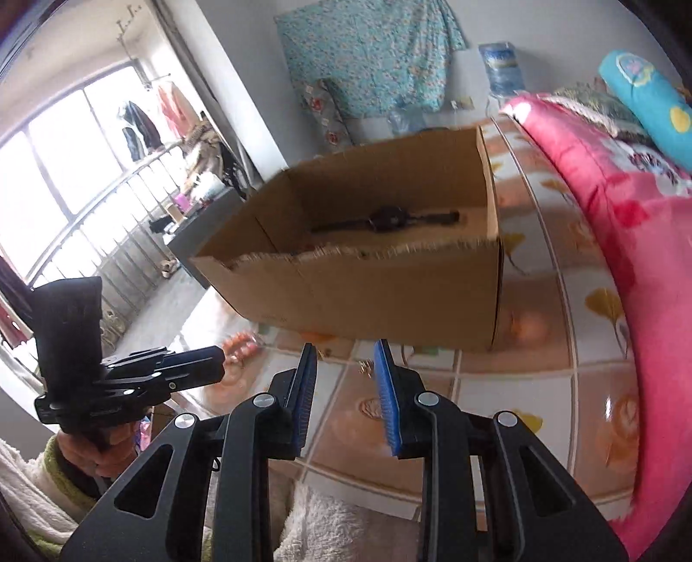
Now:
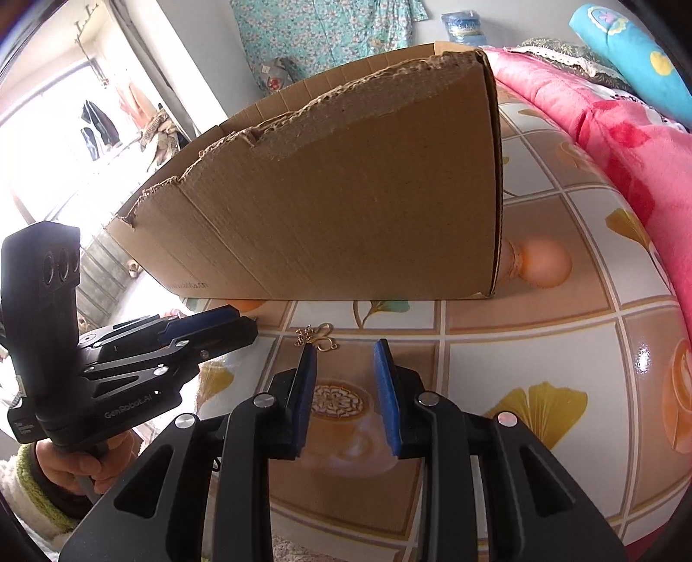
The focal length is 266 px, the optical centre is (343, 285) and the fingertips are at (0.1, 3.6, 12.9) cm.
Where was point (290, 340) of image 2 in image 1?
[355, 368]
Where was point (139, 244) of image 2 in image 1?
[230, 282]
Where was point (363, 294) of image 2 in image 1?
[409, 341]
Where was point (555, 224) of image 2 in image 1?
[545, 300]
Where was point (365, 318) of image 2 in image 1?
[409, 357]
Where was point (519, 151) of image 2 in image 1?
[534, 228]
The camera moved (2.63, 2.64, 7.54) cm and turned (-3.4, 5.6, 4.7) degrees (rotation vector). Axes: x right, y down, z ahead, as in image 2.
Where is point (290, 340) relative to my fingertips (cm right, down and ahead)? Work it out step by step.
Same point in image 1: (355, 368)
Lens distortion: small
Corrected for the turn = (355, 368) rotated by (3.4, -5.6, -4.7) degrees = (335, 351)
Parallax in x = 335 - 290 = 45 px
Pixels from centre = 335 - 343 = -8 px
Depth = (focal length × move right - pixels from centre × move ahead) / parallax = (266 × 2.63 - (-8) × 7.54) / 45 = (699.58 - (-60.32)) / 45 = 759.9 / 45 = 16.9 cm
Right of the camera = (x - centre x) × depth / focal length = (290 - 343) × 16.9 / 266 = -3.4 cm
Down from the camera = (y - centre y) × depth / focal length = (340 - 285) × 16.9 / 266 = 3.5 cm
From the fingertips = (right, down, depth) - fingertips = (-3.4, 3.5, 16.9) - (0.1, 3.6, 12.9) = (-3.5, -0.1, 4.0) cm
Is that point where the fingertips would close? no
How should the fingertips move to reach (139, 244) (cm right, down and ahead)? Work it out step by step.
Same point in image 1: (230, 282)
Lens distortion: too large to triangulate
Estimated depth ≈ 17.3 cm
Right of the camera ≈ -17.0 cm
Down from the camera ≈ -3.5 cm
From the fingertips = (right, down, depth) - fingertips = (-17.0, -3.5, 17.3) - (0.1, 3.6, 12.9) = (-17.1, -7.1, 4.4) cm
Is that point where the fingertips would close? no
